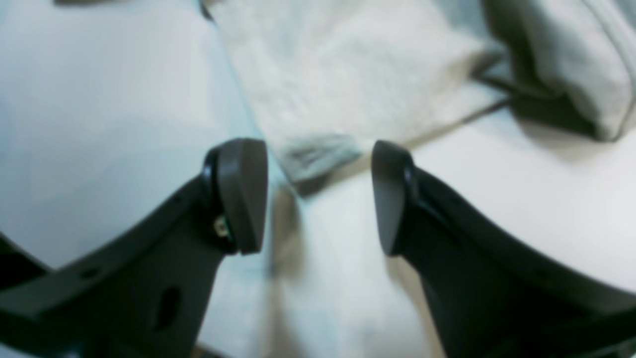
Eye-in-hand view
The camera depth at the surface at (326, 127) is 5 inches.
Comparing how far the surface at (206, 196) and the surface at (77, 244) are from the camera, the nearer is the surface at (206, 196).
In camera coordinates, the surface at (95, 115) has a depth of 6 inches.
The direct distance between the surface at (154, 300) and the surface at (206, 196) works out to 1 inch.
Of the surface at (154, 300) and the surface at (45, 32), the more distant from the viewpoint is the surface at (45, 32).
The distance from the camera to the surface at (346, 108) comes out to 5 inches.
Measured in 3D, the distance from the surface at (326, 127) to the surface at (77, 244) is 6 inches.
